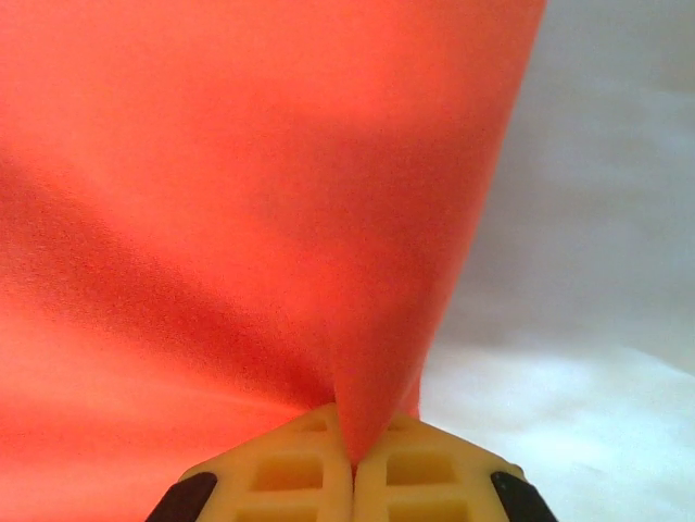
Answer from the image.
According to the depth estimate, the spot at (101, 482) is 4.8 in from the camera.
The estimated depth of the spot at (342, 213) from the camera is 4.3 in.
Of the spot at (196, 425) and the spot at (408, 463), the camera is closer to the spot at (408, 463).
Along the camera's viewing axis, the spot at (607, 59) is 4.0 in out.
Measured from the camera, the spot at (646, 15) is 3.9 in away.
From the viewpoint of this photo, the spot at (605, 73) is 4.0 in away.
